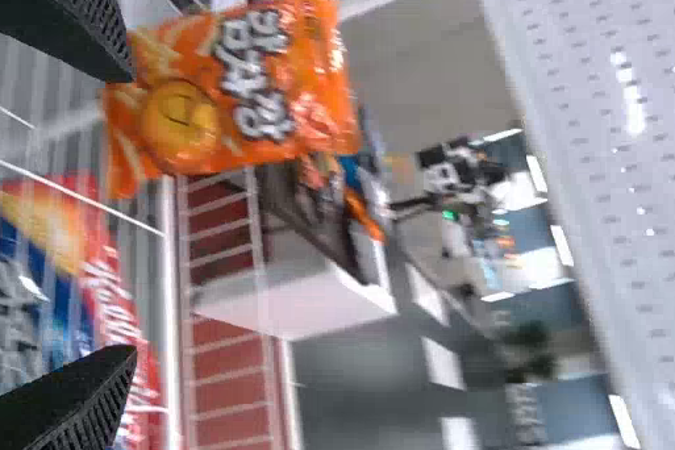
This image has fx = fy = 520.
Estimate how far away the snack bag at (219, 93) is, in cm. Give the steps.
Physical size ≈ 21.3 cm
Endpoints: (107, 115), (345, 69)
Size in pixels = √((345 - 107)² + (115 - 69)²) = 242 px
Depth = focal length × physical size / size in pixels = 520 × 21.3 / 242 = 45.8 cm
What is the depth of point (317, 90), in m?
0.457
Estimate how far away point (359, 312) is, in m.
2.200
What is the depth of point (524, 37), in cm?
42.8
